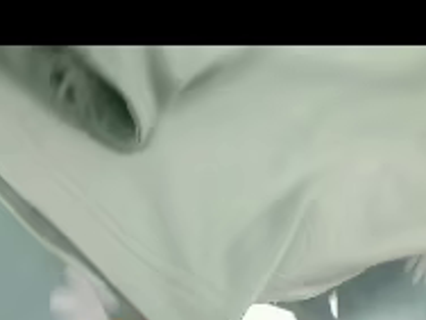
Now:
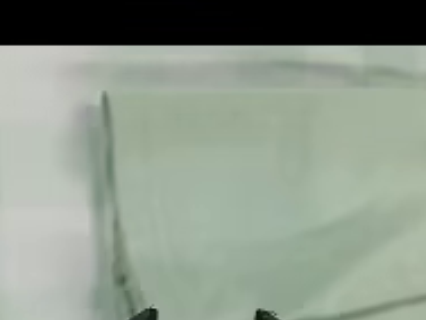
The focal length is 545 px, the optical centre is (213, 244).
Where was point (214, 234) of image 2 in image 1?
out of view
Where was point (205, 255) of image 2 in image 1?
out of view
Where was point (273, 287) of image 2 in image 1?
out of view
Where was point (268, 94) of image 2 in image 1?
out of view
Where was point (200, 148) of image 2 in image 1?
out of view
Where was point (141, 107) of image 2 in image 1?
out of view
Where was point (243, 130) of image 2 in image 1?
out of view
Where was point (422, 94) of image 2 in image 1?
out of view
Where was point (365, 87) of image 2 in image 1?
out of view
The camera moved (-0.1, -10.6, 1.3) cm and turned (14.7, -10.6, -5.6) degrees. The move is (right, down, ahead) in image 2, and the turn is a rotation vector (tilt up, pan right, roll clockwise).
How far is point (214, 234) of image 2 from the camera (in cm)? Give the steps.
Same point in image 1: out of view, so can't triangulate
Depth by eye ≈ 28.4 cm
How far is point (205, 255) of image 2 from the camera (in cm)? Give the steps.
Same point in image 1: out of view, so can't triangulate
Depth by eye ≈ 28.4 cm
